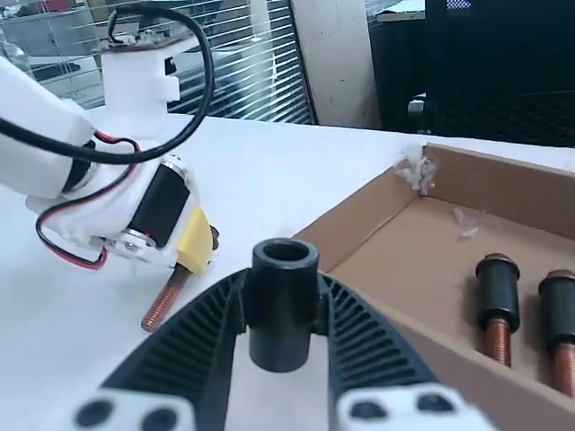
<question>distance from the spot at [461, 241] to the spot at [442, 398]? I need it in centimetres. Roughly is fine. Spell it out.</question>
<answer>seventeen centimetres</answer>
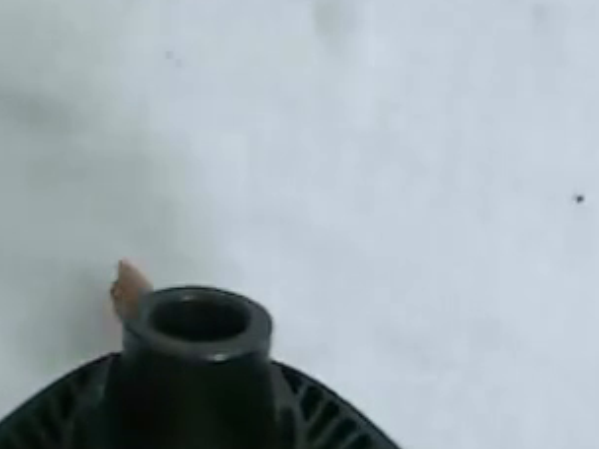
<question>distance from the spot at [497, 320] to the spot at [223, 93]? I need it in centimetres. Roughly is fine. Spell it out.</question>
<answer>six centimetres</answer>
